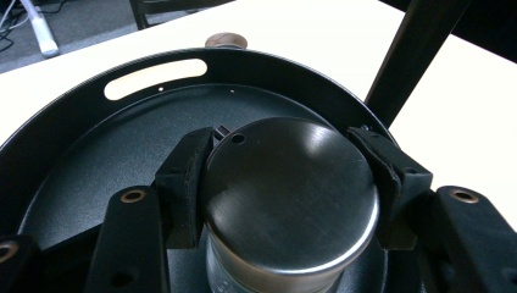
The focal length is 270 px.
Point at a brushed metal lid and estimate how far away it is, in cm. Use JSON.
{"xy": [289, 198], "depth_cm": 7.3}
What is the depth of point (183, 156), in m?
0.084
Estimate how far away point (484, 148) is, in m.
0.224
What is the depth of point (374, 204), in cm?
7.3
